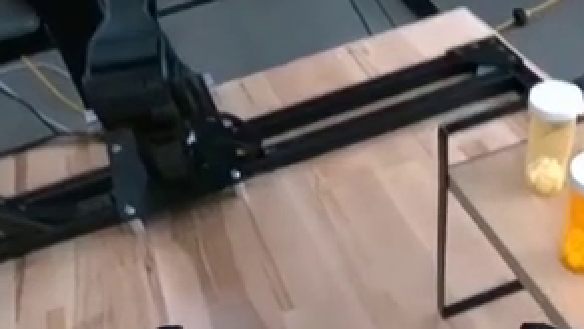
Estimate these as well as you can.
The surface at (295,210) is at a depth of 608 millimeters.
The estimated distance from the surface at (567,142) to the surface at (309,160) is 336 millimeters.
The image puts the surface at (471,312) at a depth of 489 millimeters.
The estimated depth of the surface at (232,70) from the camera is 2450 millimeters.
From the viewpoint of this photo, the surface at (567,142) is 353 millimeters away.
